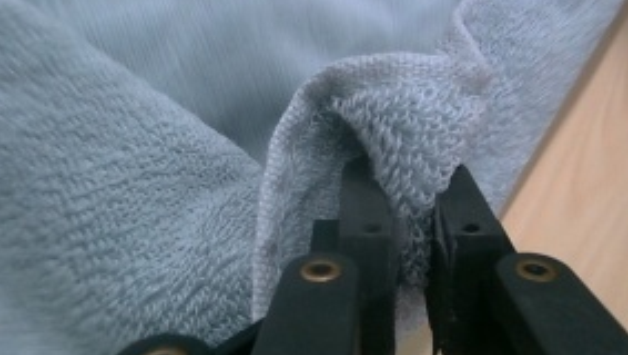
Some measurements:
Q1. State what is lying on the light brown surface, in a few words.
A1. A grey-blue towel

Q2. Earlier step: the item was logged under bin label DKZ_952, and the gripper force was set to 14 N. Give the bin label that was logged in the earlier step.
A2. Bin label DKZ_952

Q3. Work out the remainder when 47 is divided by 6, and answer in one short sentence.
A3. The remainder is 5.

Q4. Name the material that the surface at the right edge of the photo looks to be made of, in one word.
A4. Wood

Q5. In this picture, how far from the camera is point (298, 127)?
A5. 110 mm

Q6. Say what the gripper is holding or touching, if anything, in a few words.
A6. A fold of terry fabric

